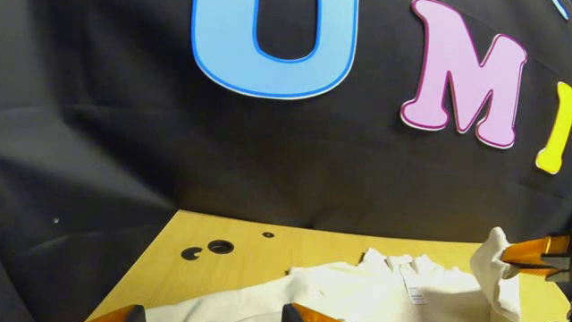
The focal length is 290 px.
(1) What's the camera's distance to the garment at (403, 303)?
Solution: Depth: 44.7 centimetres.
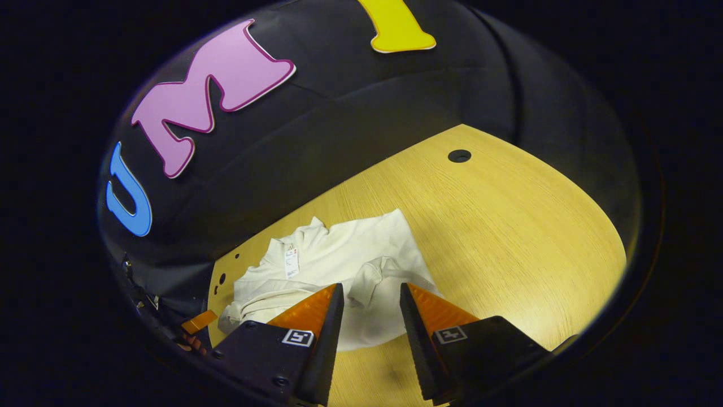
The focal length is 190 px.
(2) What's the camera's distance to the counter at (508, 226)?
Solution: Depth: 20.7 centimetres.
